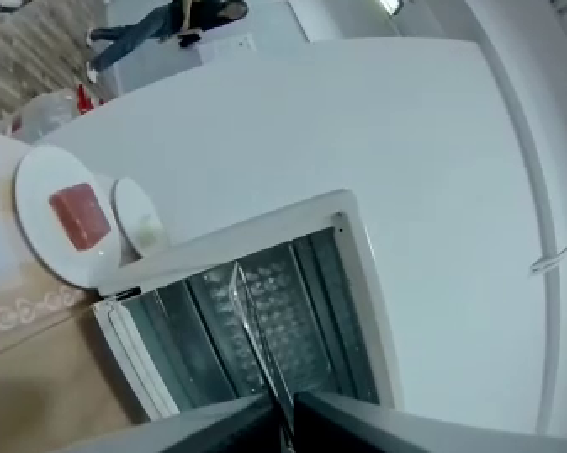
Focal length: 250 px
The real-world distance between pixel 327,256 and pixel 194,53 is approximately 136 in.
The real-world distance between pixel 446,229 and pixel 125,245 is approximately 36 in.
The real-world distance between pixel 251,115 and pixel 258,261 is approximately 19 in.
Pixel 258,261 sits 18 in from the camera.
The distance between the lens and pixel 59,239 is 7 in.
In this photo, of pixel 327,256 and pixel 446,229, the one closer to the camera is pixel 327,256.
